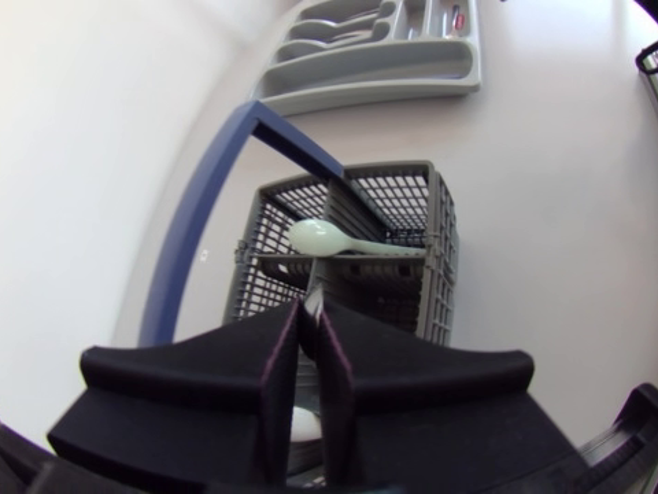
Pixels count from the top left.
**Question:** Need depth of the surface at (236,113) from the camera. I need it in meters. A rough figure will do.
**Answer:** 0.14

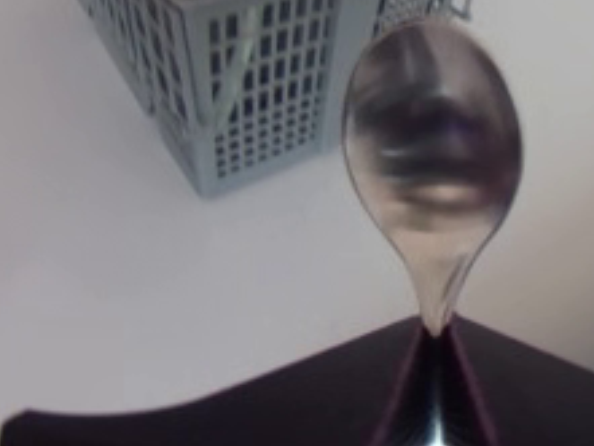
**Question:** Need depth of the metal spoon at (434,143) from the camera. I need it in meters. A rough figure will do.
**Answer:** 0.08

